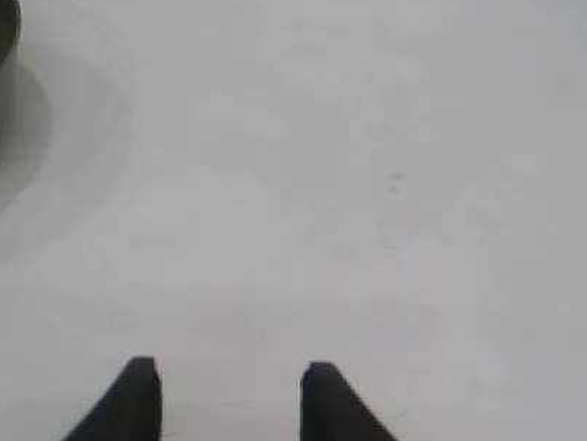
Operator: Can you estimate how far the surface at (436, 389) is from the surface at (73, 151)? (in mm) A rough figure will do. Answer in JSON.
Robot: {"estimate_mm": 259}
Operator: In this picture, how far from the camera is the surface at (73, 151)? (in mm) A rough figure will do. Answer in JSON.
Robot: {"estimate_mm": 459}
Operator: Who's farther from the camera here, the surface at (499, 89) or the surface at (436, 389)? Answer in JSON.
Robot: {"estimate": "surface at (499, 89)"}
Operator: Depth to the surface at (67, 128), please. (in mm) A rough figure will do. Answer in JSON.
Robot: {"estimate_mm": 472}
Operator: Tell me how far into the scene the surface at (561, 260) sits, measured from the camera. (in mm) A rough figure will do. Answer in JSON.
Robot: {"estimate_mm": 423}
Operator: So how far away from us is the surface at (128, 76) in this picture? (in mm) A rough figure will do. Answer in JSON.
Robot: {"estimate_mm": 510}
